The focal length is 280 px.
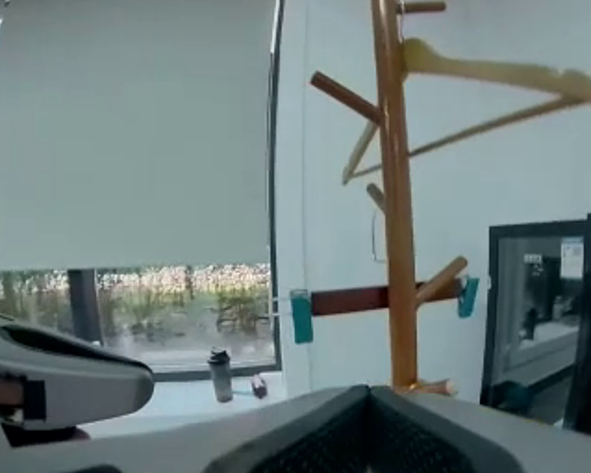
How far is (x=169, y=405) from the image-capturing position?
1.019 m

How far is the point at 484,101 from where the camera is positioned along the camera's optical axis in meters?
1.151

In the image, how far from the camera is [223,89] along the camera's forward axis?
1249 mm

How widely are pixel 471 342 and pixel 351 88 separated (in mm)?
1292

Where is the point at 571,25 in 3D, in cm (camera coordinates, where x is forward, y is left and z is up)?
(61.0, -101.4, 89.3)

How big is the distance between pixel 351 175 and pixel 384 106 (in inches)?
8.07

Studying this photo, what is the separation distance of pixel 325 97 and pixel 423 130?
452mm

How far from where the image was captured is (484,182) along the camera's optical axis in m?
1.123

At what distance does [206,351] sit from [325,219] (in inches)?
34.28

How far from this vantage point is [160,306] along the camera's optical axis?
1.305m

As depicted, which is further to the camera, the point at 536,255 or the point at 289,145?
the point at 289,145

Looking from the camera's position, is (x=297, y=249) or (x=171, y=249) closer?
(x=297, y=249)

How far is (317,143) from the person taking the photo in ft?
3.483

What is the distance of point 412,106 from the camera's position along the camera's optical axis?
3.631 feet

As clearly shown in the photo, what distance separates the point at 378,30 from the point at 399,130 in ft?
0.474

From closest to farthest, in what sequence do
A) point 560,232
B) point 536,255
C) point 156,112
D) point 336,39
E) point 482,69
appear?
1. point 482,69
2. point 560,232
3. point 536,255
4. point 336,39
5. point 156,112

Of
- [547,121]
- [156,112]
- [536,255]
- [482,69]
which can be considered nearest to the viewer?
[482,69]

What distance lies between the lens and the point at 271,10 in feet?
4.201

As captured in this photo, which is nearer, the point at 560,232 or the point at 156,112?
the point at 560,232

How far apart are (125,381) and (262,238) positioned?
1126mm

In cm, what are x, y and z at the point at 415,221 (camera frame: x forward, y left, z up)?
(107.8, -49.2, 6.6)

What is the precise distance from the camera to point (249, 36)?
126.6 cm

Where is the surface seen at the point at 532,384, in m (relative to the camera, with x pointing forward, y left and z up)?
(0.575, -0.691, -0.456)
